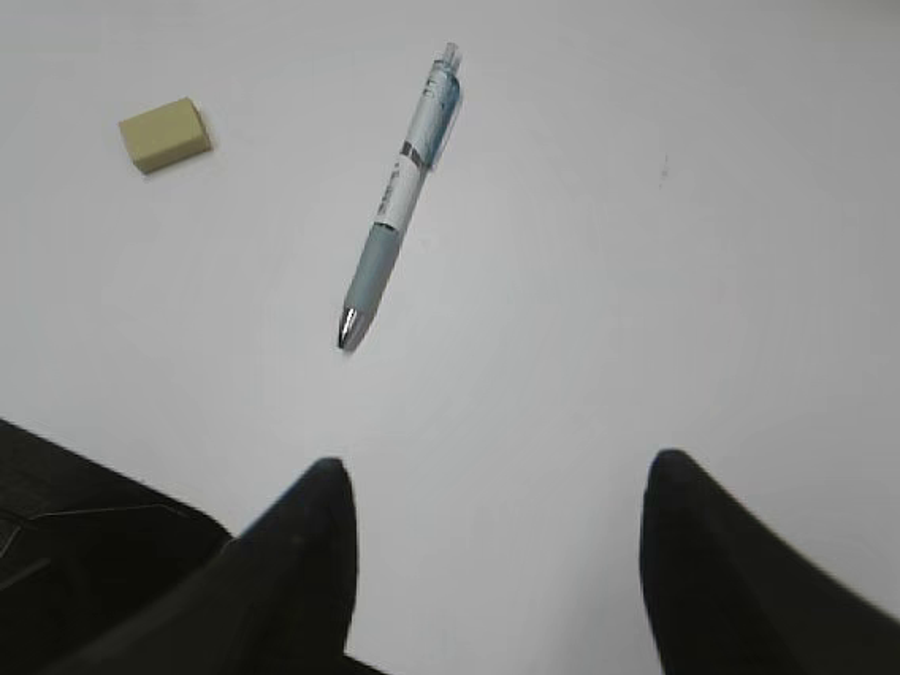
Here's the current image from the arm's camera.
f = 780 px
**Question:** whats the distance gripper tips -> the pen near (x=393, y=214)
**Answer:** Looks like 22.4 centimetres.

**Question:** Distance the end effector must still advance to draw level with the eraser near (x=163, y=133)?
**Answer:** 24.4 centimetres or so.

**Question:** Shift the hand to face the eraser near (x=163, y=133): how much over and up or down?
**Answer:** Slide 13.8 centimetres left and 2.0 centimetres up.

